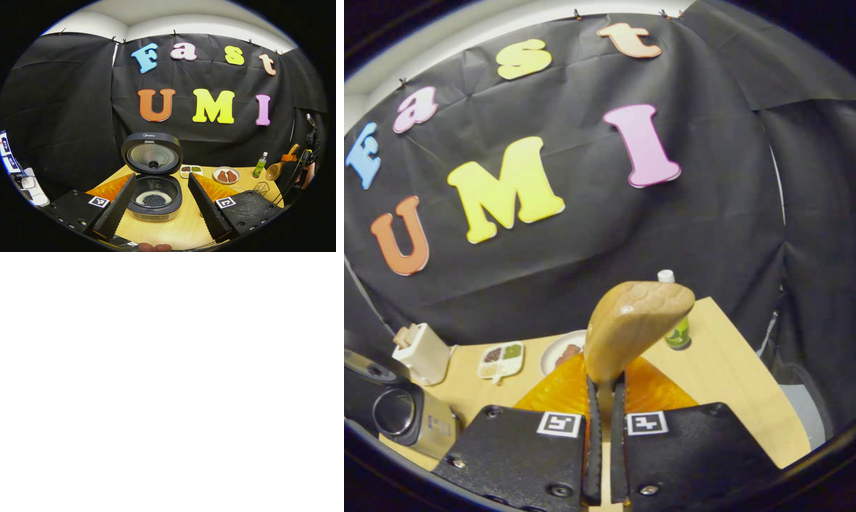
Which is farther away in this picture, the rice cooker located at (155, 195) or the divided dish located at (190, 168)?
Answer: the divided dish
Am I right that the spot at (125, 110) is closer to the camera than the spot at (193, 62), or not?
Answer: no
What's the depth to the spot at (254, 119)?
Answer: 27.6 in
